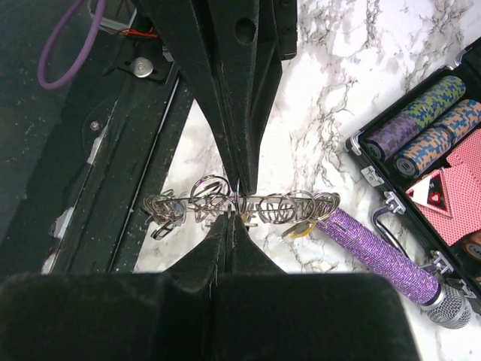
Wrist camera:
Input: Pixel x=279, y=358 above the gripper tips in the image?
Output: No.
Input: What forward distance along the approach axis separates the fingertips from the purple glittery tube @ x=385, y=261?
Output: About 2.9 inches.
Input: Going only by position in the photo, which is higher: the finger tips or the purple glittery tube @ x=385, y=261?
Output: In the photo, the finger tips appear higher than the purple glittery tube @ x=385, y=261.
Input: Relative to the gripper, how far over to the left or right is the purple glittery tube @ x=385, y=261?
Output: From here, 7.1 inches right.
